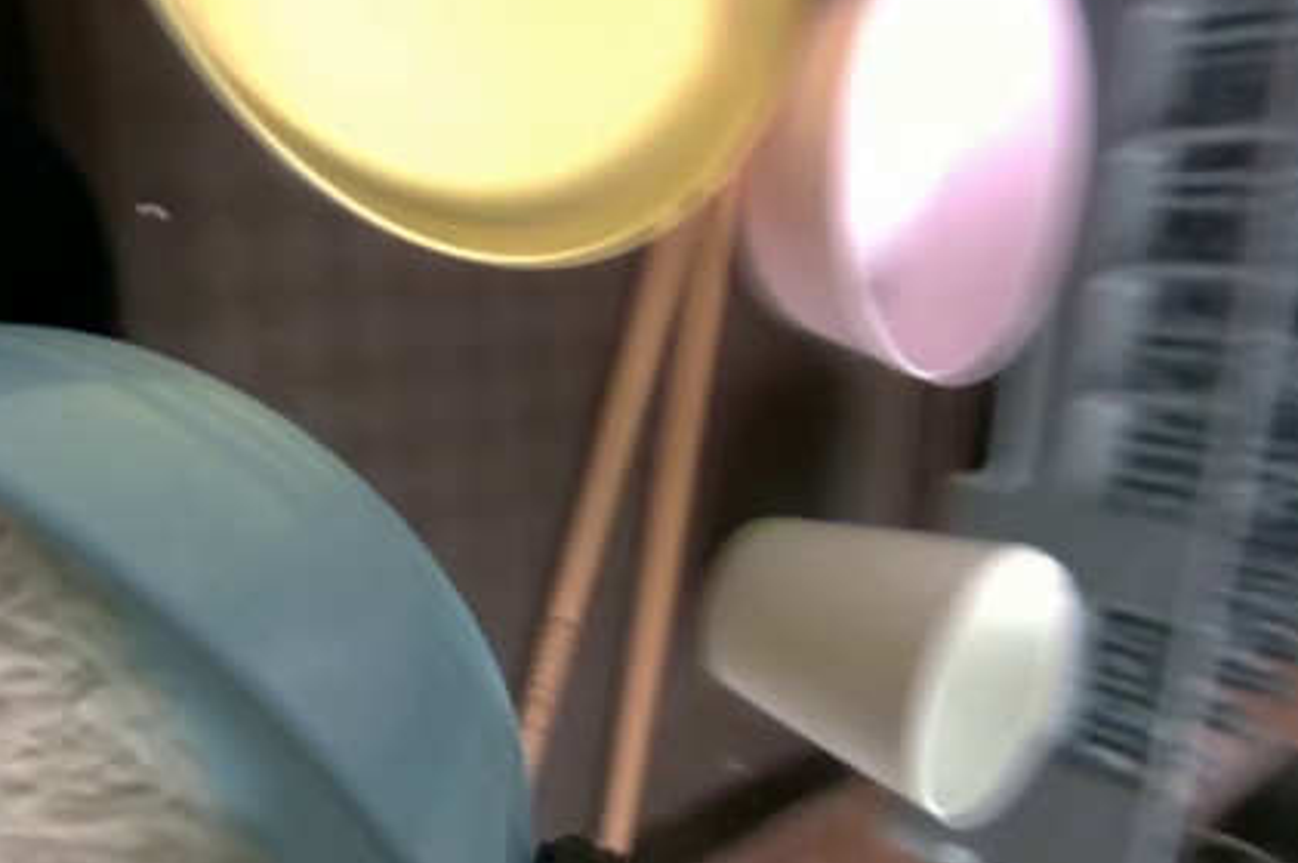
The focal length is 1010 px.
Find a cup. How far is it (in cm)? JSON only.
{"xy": [892, 636], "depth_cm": 25.6}
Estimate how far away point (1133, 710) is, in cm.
34.1
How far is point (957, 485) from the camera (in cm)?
36.9
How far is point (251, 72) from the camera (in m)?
0.193
